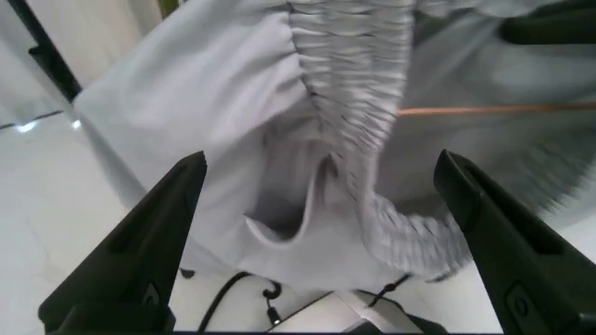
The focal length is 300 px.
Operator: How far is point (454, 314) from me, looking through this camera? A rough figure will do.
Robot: 102 cm.
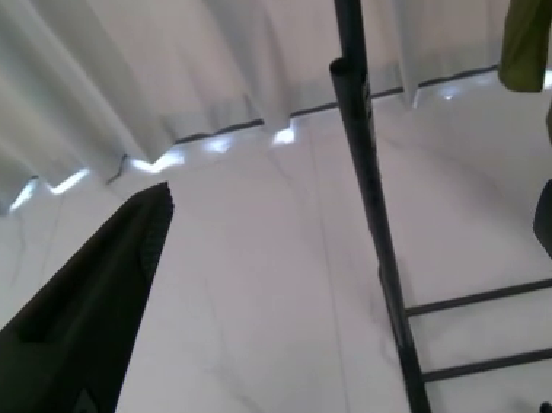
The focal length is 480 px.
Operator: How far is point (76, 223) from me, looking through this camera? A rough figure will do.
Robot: 146 cm.
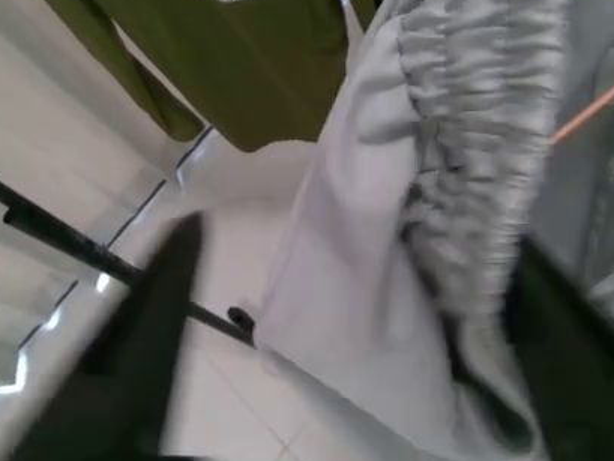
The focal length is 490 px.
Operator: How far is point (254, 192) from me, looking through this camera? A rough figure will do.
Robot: 148 cm.
